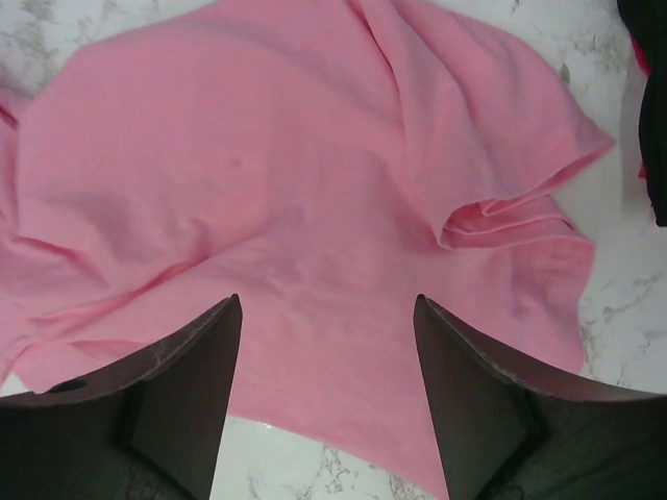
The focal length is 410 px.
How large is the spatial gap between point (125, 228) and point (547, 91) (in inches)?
11.81

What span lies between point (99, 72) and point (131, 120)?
0.04 metres

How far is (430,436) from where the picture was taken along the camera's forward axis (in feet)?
0.91

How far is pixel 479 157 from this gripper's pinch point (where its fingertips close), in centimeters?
13.4

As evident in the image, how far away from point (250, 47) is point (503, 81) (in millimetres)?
178

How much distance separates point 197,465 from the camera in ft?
0.33

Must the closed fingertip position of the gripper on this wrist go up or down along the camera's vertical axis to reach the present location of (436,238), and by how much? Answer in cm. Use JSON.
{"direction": "up", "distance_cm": 2.8}

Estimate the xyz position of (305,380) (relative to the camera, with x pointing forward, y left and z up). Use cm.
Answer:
(29.3, 1.9, -9.3)

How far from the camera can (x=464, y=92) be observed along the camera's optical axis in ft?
0.87

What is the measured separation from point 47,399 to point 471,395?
0.08 meters

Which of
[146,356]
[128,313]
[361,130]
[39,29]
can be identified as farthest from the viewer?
[39,29]

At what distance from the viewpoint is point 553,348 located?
25.2cm

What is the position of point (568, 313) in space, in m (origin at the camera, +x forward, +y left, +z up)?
(0.256, -0.150, -0.039)

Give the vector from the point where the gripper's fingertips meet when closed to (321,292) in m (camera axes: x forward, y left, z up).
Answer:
(0.139, 0.005, -0.008)

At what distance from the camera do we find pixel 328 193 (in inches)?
11.26

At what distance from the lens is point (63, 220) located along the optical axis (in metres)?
0.29

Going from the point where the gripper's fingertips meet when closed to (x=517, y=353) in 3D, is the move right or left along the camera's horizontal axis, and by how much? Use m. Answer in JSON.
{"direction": "right", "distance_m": 0.045}

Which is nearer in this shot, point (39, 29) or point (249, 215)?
point (249, 215)

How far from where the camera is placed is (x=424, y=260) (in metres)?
0.26

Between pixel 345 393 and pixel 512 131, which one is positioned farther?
pixel 345 393

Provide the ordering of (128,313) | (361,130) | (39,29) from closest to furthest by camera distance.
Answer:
(361,130) < (128,313) < (39,29)

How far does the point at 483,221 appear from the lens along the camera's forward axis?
24.9 centimetres

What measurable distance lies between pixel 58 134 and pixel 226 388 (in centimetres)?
26.2

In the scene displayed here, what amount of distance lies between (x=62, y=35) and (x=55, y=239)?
0.17 meters

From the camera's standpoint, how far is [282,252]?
0.29 m

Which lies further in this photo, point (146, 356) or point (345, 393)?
point (345, 393)

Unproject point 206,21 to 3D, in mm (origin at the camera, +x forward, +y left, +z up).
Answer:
(302, 93, 172)
